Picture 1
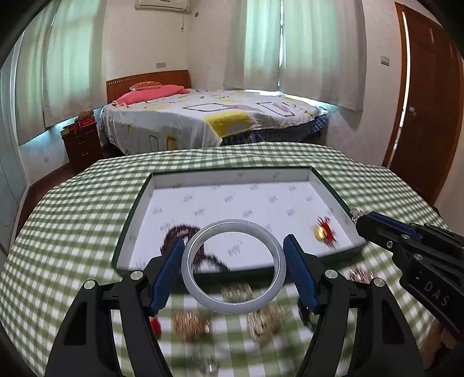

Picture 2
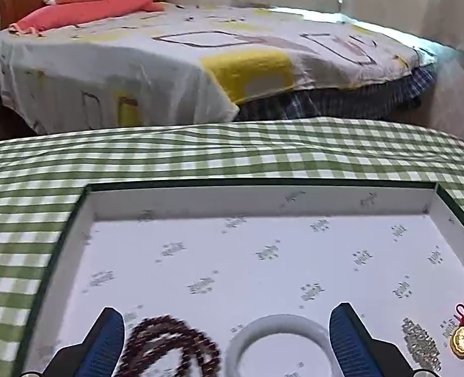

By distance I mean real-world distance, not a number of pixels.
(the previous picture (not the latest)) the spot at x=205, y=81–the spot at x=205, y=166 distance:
2501 millimeters
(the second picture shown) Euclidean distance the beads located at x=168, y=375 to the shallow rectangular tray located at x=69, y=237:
124 millimeters
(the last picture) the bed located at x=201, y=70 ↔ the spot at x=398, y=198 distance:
362 millimeters
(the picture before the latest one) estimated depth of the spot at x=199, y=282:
179 millimeters
